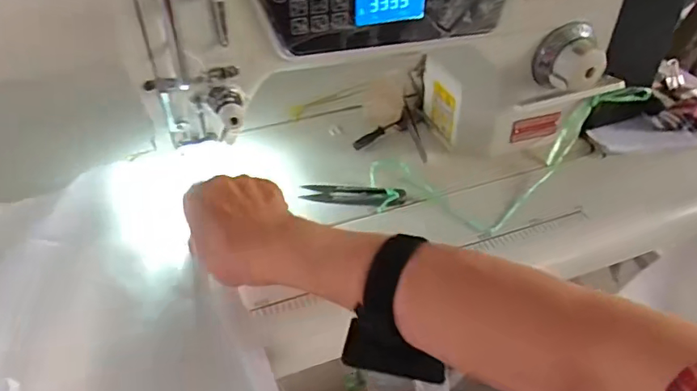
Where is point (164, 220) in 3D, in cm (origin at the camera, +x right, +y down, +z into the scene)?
(-15.2, 2.1, 44.7)

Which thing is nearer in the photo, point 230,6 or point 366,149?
point 230,6

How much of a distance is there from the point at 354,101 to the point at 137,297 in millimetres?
316

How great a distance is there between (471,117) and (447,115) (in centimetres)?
2.6

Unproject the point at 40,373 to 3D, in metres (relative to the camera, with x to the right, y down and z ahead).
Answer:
(-0.178, 0.103, 0.313)

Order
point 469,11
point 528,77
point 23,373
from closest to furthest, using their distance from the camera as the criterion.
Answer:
point 23,373
point 469,11
point 528,77

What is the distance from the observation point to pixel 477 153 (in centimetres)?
53.6

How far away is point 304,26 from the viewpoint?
1.307ft

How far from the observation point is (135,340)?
35.0 centimetres

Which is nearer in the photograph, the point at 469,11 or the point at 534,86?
the point at 469,11

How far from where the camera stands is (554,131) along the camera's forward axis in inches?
21.18

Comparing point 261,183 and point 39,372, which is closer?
point 39,372

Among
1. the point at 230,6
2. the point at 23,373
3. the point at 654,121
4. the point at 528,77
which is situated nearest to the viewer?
the point at 23,373

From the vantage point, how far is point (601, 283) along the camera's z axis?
46.4 cm

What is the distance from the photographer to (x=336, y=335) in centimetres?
37.1

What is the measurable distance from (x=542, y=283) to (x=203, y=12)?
27.9cm

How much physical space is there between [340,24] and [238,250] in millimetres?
183

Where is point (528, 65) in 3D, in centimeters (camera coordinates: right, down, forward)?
(16.2, -11.8, 48.8)

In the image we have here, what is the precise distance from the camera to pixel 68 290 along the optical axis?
0.367 metres

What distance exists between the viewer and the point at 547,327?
27.1 cm

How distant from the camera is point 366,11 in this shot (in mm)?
410

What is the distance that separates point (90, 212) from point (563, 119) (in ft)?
1.450

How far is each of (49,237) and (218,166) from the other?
0.537ft
